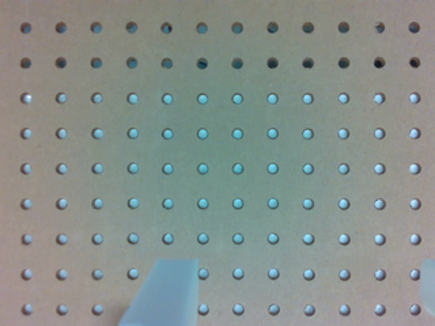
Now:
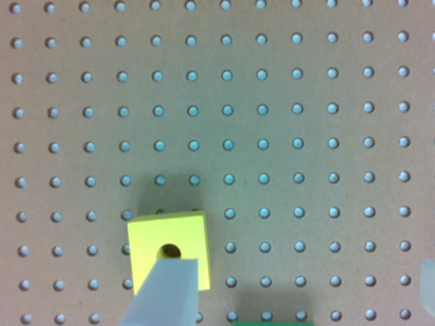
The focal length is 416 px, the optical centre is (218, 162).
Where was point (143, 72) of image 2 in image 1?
[119, 200]
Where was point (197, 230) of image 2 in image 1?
out of view
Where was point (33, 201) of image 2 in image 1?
out of view
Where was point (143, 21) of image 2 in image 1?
[120, 149]
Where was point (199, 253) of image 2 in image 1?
out of view
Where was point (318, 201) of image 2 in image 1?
out of view
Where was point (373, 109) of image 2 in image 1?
[348, 241]
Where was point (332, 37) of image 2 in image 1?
[308, 168]
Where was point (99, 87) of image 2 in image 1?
[74, 214]
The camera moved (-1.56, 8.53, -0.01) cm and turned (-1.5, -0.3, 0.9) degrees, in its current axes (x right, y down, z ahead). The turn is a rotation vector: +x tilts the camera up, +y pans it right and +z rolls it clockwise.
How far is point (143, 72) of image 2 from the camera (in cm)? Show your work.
Same point in image 1: (119, 200)
Lens distortion: small
With the camera's turn undone = (119, 200) rotated by (1.5, 0.3, -0.9) degrees = (122, 191)
Parallax in y = 191 - 72 = 119 px
Pixels from centre = 191 - 162 = 29 px
Depth = (focal length * move down - pixels from centre * move ahead) / parallax = (416 * 8.53 - 29 * (-0.01)) / 119 = (3548.48 - (-0.29)) / 119 = 3548.77 / 119 = 29.8 cm
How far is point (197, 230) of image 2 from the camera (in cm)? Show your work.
Same point in image 1: out of view, so can't triangulate
Depth ≈ 27.4 cm
